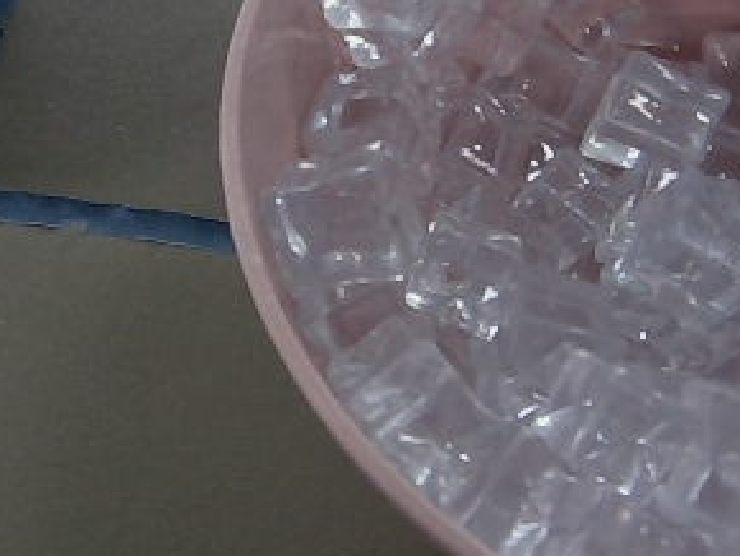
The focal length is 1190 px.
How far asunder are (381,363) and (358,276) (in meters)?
0.02

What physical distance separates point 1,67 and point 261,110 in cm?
14.4

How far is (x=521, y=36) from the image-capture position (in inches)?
10.83

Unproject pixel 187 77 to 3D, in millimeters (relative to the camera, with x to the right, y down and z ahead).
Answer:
(-52, -57, 334)

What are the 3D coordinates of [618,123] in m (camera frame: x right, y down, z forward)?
(0.055, -0.034, 0.266)

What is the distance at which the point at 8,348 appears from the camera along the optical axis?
0.975 ft

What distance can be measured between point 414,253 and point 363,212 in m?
0.01

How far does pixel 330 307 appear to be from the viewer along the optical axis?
0.23 meters

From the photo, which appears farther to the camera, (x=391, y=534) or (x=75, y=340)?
(x=75, y=340)

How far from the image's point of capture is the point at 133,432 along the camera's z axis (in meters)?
0.29

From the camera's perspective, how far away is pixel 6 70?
336 millimetres

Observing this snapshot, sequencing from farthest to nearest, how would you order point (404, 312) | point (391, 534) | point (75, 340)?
point (75, 340), point (391, 534), point (404, 312)

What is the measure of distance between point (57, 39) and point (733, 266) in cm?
20.1

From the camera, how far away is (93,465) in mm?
284

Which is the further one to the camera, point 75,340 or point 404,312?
point 75,340

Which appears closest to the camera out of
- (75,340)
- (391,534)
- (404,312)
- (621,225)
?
(404,312)

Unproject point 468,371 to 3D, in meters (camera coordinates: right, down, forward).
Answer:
(0.019, 0.018, 0.235)

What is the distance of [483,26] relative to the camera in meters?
0.27

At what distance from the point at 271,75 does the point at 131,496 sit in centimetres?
11.0

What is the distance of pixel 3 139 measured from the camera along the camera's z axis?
12.79 inches

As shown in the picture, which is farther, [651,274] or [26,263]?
[26,263]

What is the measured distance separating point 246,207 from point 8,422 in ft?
0.39

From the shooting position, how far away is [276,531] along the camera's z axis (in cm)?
27.7
